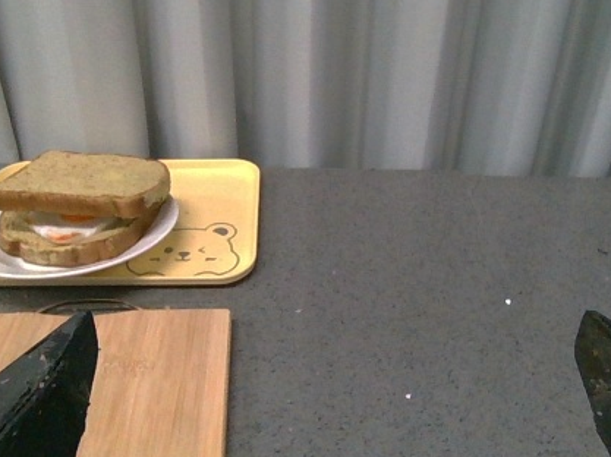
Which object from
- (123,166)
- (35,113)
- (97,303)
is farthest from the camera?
(35,113)

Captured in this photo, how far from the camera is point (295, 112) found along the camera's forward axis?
703mm

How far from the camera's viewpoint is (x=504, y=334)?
0.489 metres

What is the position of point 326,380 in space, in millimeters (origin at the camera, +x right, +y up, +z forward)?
(15, -113, 444)

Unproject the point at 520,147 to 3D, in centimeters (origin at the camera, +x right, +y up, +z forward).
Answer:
(26.2, 10.0, 71.9)

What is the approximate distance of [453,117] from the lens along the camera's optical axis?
726 mm

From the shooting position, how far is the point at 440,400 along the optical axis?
16.98 inches

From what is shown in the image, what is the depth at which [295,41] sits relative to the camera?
655 mm

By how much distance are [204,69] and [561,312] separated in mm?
447

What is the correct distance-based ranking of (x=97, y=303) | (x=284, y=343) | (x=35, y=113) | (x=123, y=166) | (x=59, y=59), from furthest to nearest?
(x=35, y=113)
(x=59, y=59)
(x=123, y=166)
(x=97, y=303)
(x=284, y=343)

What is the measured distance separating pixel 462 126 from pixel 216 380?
0.475 m

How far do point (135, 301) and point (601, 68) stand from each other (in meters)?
0.571

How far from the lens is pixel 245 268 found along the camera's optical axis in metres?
0.544

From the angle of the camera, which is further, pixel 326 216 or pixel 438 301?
pixel 326 216

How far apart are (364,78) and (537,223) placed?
25.8 centimetres

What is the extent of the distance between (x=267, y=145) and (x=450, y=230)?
0.849ft

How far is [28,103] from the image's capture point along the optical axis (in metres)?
0.681

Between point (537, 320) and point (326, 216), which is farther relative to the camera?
point (326, 216)

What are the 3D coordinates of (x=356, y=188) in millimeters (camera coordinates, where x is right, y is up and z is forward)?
(60, 48, 693)

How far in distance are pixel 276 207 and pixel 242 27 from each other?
0.700ft

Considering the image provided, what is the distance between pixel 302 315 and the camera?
1.644 ft

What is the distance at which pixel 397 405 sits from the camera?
427 mm
